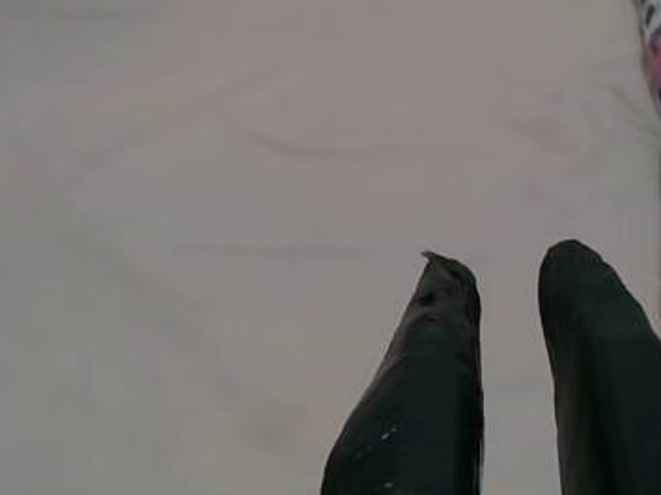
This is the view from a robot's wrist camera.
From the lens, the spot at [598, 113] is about 20.2 inches away.
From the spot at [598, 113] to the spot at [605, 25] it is 4.9 inches.
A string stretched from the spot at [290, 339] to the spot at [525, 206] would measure 6.4 inches.
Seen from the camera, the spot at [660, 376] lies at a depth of 2.8 inches.
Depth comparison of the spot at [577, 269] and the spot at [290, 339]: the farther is the spot at [290, 339].
